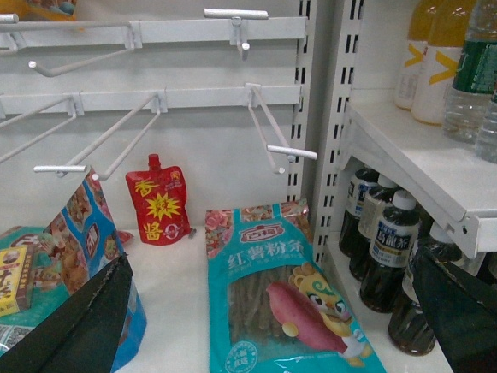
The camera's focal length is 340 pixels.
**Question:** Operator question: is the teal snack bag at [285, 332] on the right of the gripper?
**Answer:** yes

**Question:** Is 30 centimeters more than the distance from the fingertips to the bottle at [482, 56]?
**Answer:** no

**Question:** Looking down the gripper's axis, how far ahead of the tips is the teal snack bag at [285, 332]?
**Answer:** roughly 0.195 meters

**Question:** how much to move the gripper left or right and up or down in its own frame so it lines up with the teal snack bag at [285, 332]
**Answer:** right by 0.050 meters and down by 0.286 meters

